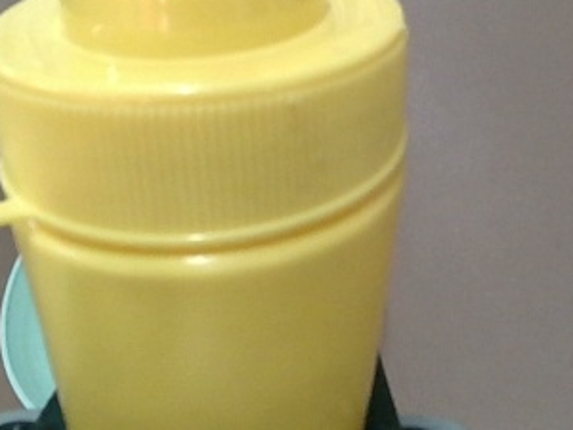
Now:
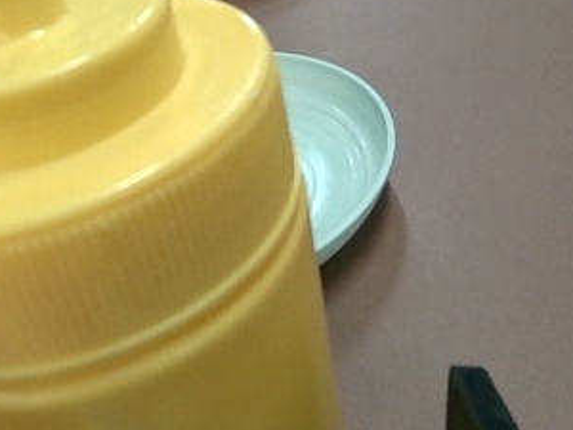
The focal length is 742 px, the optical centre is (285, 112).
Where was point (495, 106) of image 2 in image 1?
[467, 152]
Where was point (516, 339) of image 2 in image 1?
[485, 429]
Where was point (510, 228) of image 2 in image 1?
[480, 305]
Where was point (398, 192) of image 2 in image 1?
hidden
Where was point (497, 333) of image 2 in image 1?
[469, 423]
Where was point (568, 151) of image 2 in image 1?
[532, 209]
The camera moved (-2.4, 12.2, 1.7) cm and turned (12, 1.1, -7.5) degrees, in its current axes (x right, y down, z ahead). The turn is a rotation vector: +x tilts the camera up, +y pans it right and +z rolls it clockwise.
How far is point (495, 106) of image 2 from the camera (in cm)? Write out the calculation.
Same point in image 1: (467, 152)
Lens distortion: small
With the camera's turn undone = (467, 152) rotated by (-12, -1.1, 7.5) degrees = (441, 335)
Parallax in y = 335 − 106 = 229 px
Pixels from centre = 335 − 112 = 223 px
Depth = (focal length × move down − pixels from centre × move ahead) / parallax = (742 × 12.2 − 223 × 1.7) / 229 = (9052.4 − 379.1) / 229 = 8673.3 / 229 = 37.9 cm
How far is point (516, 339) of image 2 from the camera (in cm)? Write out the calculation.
Same point in image 1: (485, 429)
Lens distortion: small
With the camera's turn undone = (485, 429) rotated by (-12, -1.1, 7.5) degrees = (435, 659)
Parallax in y = 659 − 339 = 320 px
Pixels from centre = 659 − 112 = 547 px
Depth = (focal length × move down − pixels from centre × move ahead) / parallax = (742 × 12.2 − 547 × 1.7) / 320 = (9052.4 − 929.9) / 320 = 8122.5 / 320 = 25.4 cm
